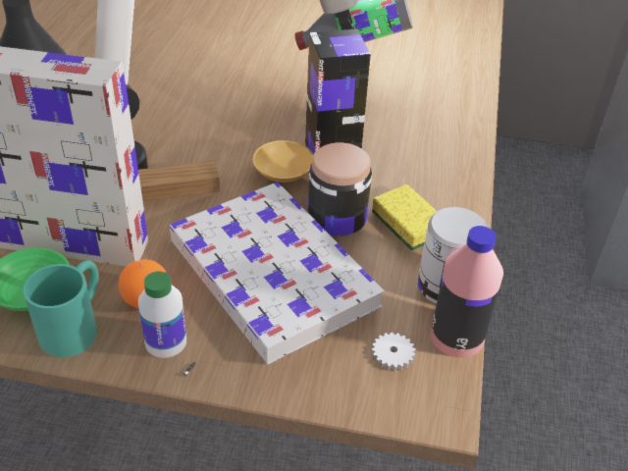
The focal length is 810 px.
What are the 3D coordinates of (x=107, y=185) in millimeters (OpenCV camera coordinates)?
(-247, -59, 964)

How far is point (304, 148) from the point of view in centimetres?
121.7

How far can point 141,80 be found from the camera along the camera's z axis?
137.9 centimetres

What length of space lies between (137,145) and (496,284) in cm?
58.0

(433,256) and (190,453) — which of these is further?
(190,453)

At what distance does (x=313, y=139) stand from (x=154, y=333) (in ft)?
1.371

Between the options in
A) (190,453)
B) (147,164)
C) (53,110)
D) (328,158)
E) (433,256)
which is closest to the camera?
(53,110)

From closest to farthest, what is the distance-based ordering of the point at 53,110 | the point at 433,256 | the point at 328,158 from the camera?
the point at 53,110, the point at 433,256, the point at 328,158

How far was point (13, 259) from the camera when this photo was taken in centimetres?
102.8

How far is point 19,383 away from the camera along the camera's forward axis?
1.969m

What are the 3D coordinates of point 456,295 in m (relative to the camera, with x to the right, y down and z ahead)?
(0.160, 0.068, 0.902)

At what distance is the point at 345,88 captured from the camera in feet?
3.704

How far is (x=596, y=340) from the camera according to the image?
2135 mm

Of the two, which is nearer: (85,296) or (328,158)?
(85,296)

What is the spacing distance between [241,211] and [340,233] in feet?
0.454

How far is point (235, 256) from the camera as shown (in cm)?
103.6

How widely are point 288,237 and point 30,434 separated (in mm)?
1113

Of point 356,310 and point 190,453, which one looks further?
point 190,453

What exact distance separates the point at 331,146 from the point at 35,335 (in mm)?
446

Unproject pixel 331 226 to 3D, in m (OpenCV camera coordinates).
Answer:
(0.023, -0.013, 1.096)

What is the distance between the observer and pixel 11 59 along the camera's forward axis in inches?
35.28

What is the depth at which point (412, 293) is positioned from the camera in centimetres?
104.1

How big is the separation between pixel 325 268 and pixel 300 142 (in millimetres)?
307
